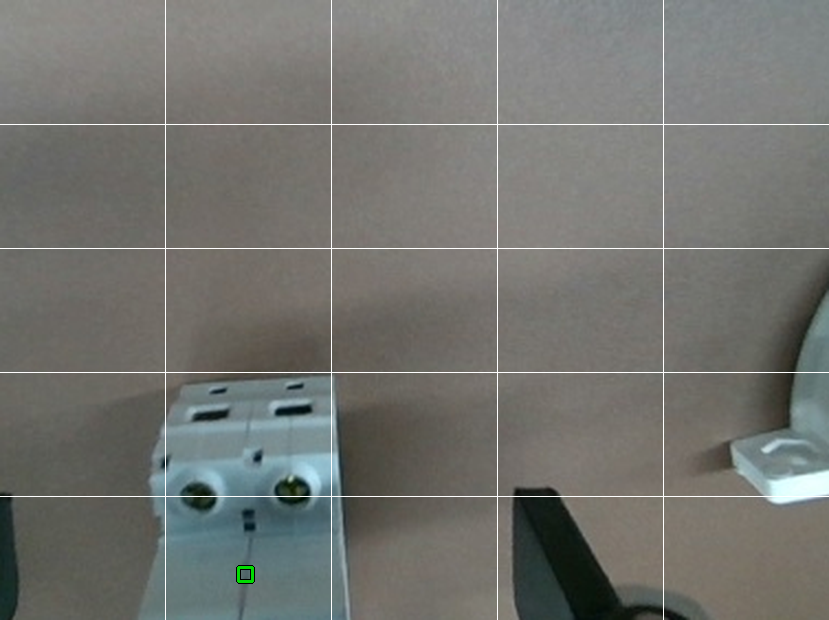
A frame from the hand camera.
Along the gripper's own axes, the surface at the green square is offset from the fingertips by 0.3 centimetres to the left, 0.8 centimetres down and 1.0 centimetres back.
